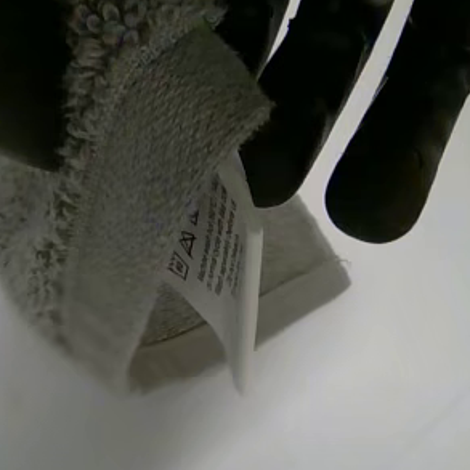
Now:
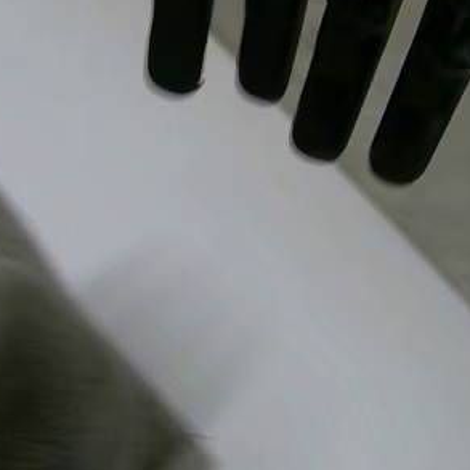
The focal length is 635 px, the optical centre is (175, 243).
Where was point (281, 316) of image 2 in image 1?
[441, 163]
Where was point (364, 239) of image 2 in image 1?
out of view
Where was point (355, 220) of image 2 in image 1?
out of view
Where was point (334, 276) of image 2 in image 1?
out of view
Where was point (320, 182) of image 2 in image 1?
out of view
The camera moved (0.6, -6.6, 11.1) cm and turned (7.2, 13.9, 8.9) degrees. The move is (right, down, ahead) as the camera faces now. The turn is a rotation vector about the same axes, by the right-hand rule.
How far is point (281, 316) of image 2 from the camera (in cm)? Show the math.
Same point in image 1: (441, 163)
Lens distortion: small
With the camera's turn undone = (441, 163) rotated by (-7.2, -13.9, -8.9) degrees = (264, 220)
Disparity in y = 220 - 316 = -96 px
Pixels from centre = 220 - 243 = -23 px
Depth = (focal length · move down - pixels from centre · move ahead) / disparity = (635 · (-6.6) - (-23) · 11.1) / (-96) = (-4191 - (-255.3)) / (-96) = -3935.7 / (-96) = 41.0 cm
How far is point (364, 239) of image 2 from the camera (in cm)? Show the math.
Same point in image 1: out of view, so can't triangulate
Depth by eye ≈ 56.8 cm
